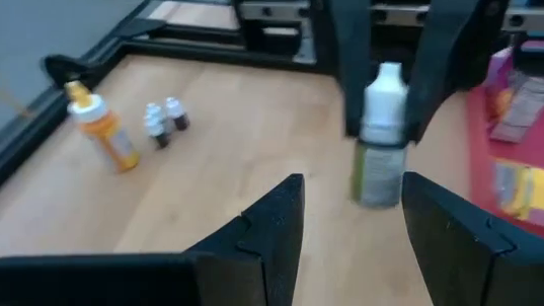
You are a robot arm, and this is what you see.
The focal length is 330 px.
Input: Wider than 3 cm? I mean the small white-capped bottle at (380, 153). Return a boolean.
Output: False
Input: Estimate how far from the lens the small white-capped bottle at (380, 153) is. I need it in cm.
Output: 10.6 cm
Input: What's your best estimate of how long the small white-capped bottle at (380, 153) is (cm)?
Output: 5.0 cm
